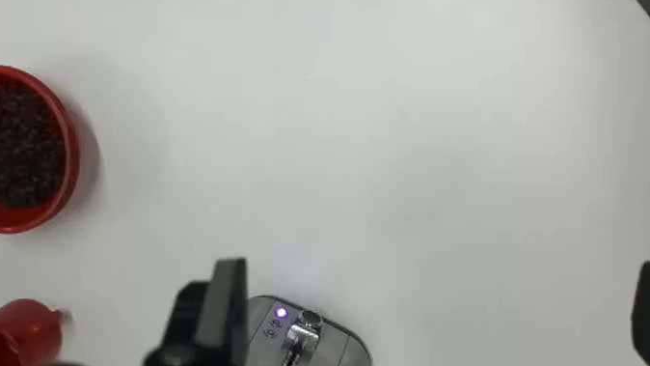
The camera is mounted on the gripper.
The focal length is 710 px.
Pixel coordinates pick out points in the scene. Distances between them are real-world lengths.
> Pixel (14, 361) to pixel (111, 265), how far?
15.4 cm
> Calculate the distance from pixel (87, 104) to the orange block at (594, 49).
I don't see the orange block anywhere in the frame.
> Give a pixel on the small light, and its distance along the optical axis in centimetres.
(280, 313), 67.1 cm
